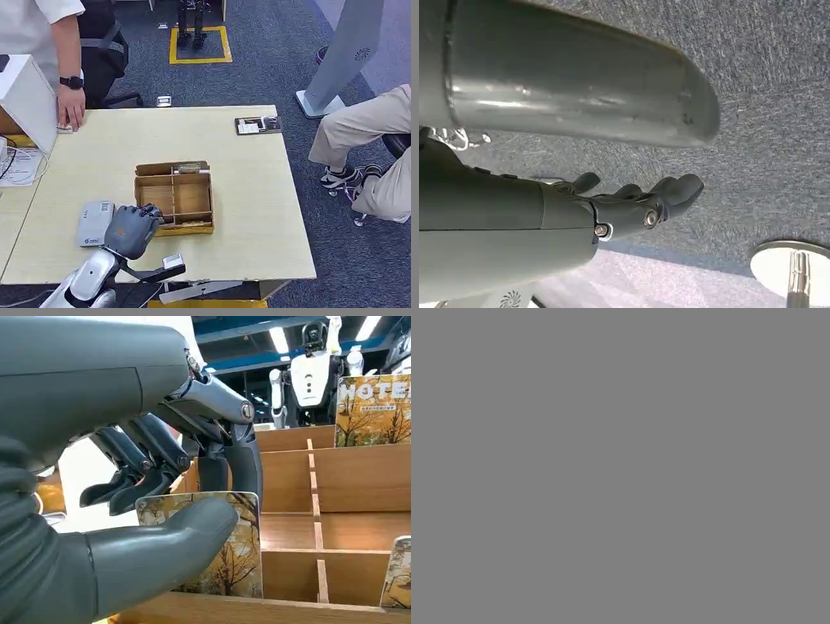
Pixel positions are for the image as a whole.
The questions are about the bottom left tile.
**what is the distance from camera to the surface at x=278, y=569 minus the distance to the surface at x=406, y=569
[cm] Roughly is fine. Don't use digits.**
Five centimetres

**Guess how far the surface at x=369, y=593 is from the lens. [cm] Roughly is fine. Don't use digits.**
Twelve centimetres

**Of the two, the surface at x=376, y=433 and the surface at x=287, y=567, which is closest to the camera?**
The surface at x=287, y=567

